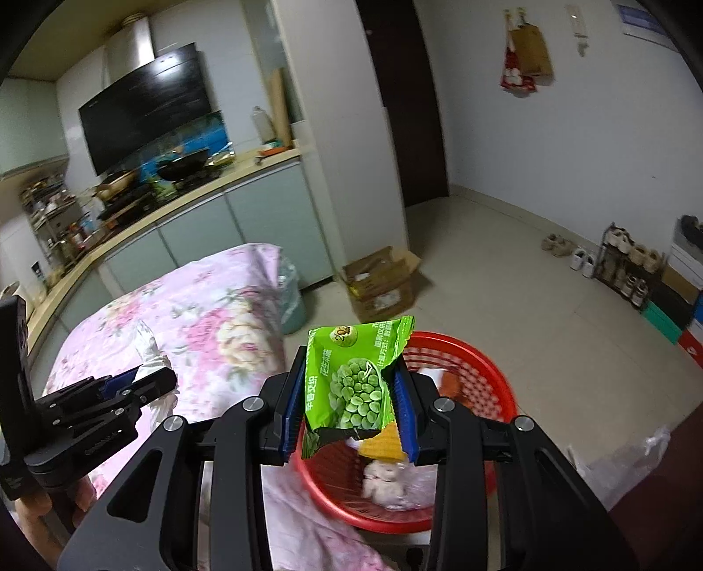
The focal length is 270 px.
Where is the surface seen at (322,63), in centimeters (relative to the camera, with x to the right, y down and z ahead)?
(-9.6, -80.8, 71.3)

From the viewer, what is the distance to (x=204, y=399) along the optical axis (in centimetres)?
24.4

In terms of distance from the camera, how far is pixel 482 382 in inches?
9.34

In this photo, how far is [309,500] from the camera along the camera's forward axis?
181 mm

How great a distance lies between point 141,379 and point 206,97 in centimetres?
163.2

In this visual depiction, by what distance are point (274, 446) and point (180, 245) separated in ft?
4.268

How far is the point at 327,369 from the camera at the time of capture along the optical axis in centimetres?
10.1

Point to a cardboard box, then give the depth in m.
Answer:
(382, 281), 1.120 m

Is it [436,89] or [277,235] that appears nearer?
[277,235]

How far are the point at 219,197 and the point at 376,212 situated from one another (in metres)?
0.706

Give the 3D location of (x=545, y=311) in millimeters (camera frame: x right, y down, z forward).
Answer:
(920, 104, 1018)

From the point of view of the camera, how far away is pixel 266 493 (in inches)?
6.47

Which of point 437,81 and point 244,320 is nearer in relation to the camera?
point 244,320

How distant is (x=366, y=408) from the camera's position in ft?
0.302

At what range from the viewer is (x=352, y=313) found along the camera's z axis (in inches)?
51.42

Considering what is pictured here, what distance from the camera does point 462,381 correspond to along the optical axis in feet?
0.883

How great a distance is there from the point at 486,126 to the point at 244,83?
5.521ft

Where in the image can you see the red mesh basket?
(483, 365)

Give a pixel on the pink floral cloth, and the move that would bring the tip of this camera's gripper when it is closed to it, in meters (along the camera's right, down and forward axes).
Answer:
(211, 321), offset (-0.198, 0.010, 0.222)

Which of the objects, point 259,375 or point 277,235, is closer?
point 259,375
